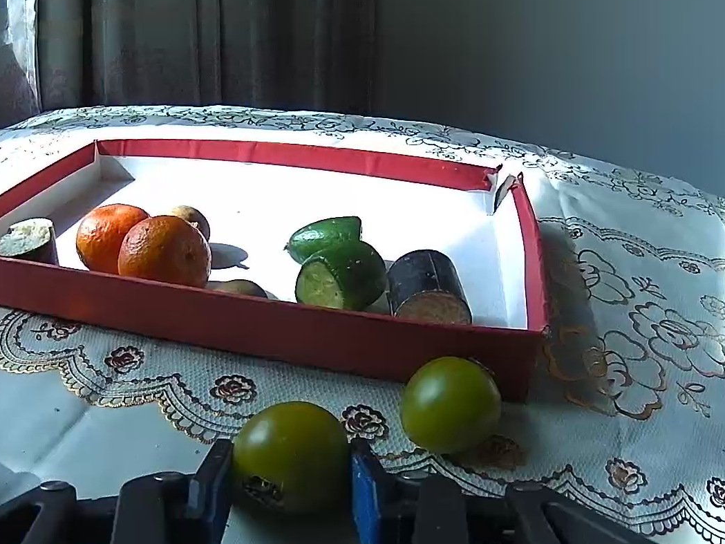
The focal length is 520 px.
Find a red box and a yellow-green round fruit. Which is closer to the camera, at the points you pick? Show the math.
Red box: at (381, 346), depth ≈ 19.6 cm
Yellow-green round fruit: at (292, 449), depth ≈ 13.0 cm
Comparison: 13.0 < 19.6
Answer: yellow-green round fruit
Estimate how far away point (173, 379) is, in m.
0.209
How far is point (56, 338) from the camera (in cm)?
23.2
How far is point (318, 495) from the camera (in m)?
0.134
